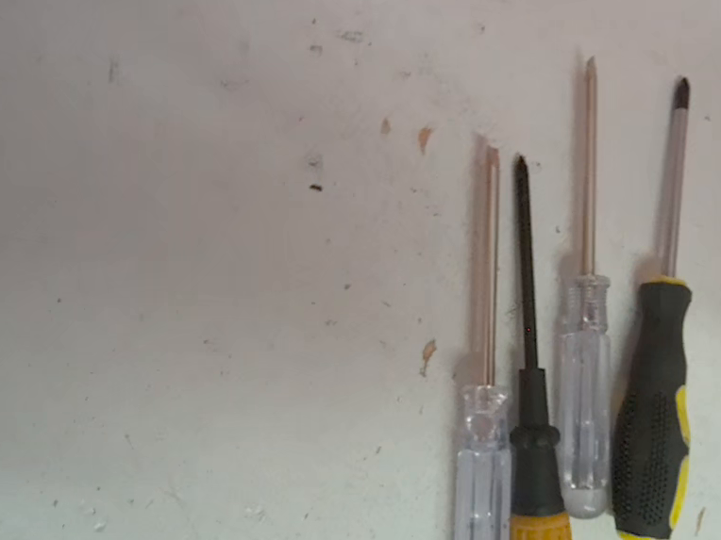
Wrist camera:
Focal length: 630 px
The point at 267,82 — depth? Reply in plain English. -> 7.7 inches from the camera.
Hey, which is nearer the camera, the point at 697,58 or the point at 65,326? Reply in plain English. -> The point at 65,326 is nearer the lens.
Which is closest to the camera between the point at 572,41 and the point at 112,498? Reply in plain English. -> The point at 112,498 is closer to the camera.
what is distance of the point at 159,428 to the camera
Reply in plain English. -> Maybe 7.2 inches.
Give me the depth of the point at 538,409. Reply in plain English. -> Close to 7.6 inches.
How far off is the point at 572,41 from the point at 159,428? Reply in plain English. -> Around 6.9 inches.
